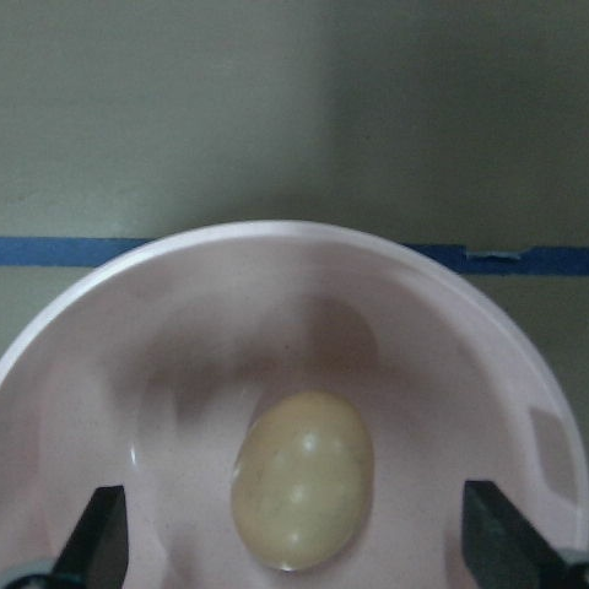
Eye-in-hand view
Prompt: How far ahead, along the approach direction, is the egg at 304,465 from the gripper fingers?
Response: 6 mm

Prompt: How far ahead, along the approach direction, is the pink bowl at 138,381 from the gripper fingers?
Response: 29 mm

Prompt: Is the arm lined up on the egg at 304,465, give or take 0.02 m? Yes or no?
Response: yes

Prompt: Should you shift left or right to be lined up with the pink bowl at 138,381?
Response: left

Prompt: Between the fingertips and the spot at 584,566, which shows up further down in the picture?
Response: the spot at 584,566

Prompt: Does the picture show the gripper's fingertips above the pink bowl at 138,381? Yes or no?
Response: no

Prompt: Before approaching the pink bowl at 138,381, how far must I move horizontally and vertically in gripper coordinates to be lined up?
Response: 48 mm left / 27 mm up

